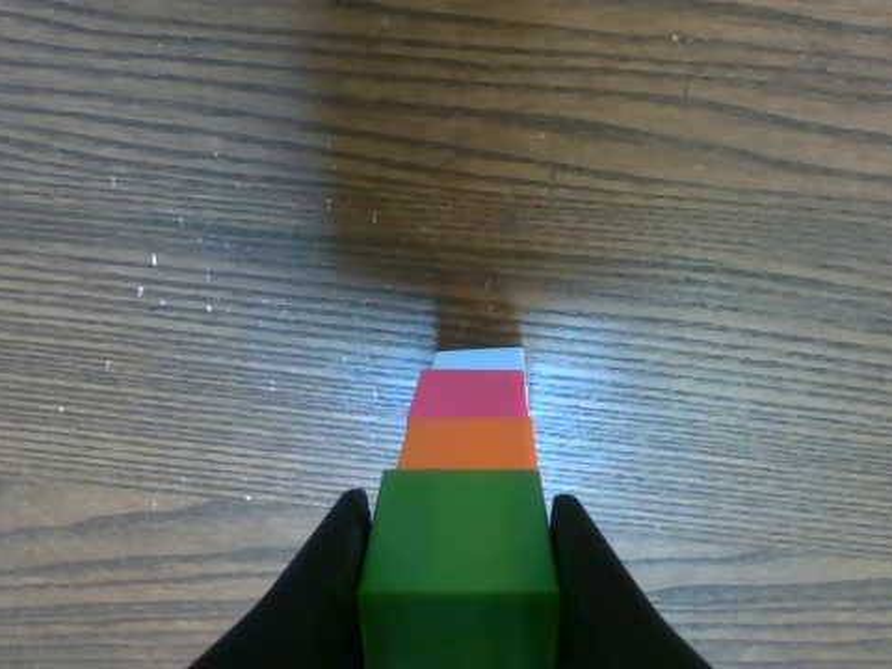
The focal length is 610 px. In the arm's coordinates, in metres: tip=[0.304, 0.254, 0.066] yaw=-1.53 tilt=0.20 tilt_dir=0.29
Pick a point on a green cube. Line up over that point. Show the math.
Green cube: at (456, 541)
Spot straight below the gripper: (469, 527)
Error right in the image ~ -0.001 m
Error up in the image ~ 0.008 m, after correcting for the viewing angle (in raw pixels, the point is below the landing spot)
Image right, in the arm's axes = (cos(yaw), sin(yaw)) = (cos(-1.53), sin(-1.53)) = (0.041, -0.999)
Image up, in the arm's axes = (-sin(yaw), cos(yaw)) = (0.999, 0.041)
Move = error right * image right + error up * image up = -0.001 * (0.041, -0.999) + 0.008 * (0.999, 0.041) = (0.008, 0.001) m
Goal = tip + move = (0.304, 0.254) + (0.008, 0.001) = (0.312, 0.255) m
Length of the move = sqrt(0.008**2 + 0.001**2) = 0.008 m
Already lined up (within 0.02 m)? 0.008 < 0.02, so yes
